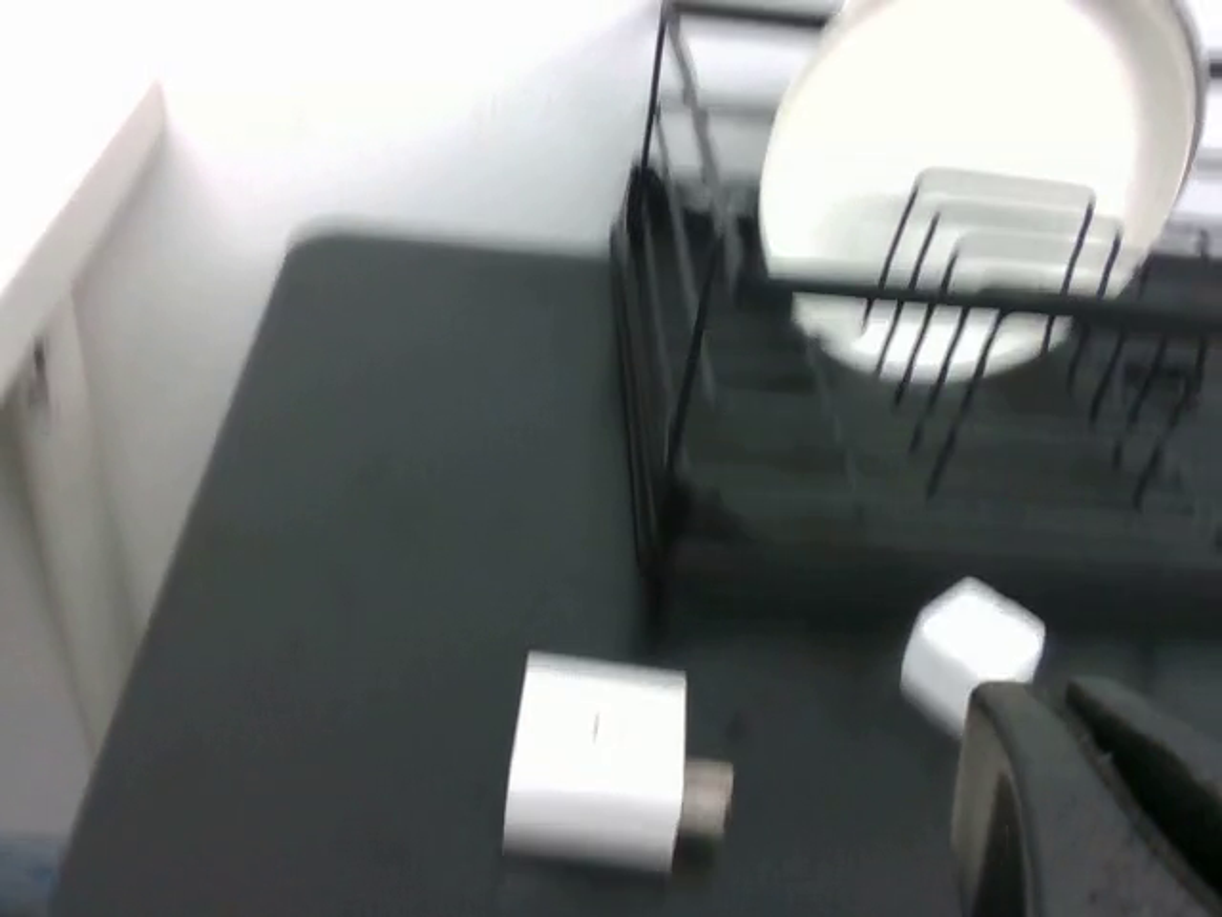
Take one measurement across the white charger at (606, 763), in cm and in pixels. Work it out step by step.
True size ~ 5.4 cm
Opposite edges: (513, 750), (683, 774)
Apparent size = sqrt((683 - 513)**2 + (774 - 750)**2) = 172 px
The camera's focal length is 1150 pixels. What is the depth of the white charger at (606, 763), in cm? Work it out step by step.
Depth = focal length * true size / apparent size = 1150 * 5.4 / 172 = 36.1 cm
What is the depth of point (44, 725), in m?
0.97
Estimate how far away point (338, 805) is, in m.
0.38
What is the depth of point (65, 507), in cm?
80.0
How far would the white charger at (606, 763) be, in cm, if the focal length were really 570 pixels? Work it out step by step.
Depth = focal length * true size / apparent size = 570 * 5.4 / 172 = 17.9 cm
